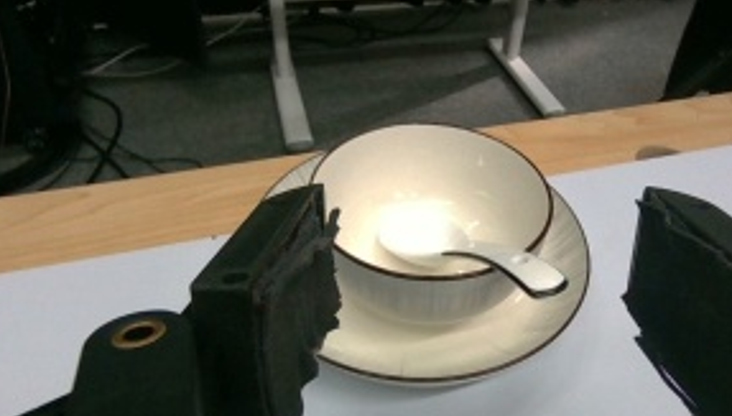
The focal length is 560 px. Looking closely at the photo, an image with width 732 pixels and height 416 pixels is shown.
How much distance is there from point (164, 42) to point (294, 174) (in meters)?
1.467

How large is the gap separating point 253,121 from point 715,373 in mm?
1593

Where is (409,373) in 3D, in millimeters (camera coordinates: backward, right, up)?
(-236, 19, -71)

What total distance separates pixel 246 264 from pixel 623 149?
43.6 centimetres

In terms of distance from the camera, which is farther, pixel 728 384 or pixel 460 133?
pixel 460 133

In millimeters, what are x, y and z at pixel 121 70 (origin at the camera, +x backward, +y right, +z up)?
(-1816, -751, 428)

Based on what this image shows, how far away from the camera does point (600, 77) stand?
1.784 m

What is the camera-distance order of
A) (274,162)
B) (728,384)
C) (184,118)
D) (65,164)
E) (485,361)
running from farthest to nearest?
(184,118) > (65,164) > (274,162) > (485,361) > (728,384)

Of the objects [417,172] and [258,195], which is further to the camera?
[258,195]

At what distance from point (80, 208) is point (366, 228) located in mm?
214

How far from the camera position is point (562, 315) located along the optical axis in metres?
0.255

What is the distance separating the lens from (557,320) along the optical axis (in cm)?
25.5

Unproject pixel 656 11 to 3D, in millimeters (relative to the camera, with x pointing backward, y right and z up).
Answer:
(-2216, 1234, 836)

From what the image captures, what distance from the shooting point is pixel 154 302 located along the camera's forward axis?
0.305 m

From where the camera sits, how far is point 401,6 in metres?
2.222

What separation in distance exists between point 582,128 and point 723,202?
138 millimetres

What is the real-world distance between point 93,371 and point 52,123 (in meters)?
1.564

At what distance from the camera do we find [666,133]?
1.508 ft

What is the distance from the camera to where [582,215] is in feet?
1.150

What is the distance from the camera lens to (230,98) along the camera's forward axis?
5.560 feet

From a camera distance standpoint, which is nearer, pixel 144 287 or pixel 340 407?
pixel 340 407

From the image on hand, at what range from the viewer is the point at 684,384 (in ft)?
0.266

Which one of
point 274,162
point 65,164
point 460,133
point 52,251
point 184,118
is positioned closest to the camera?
point 460,133
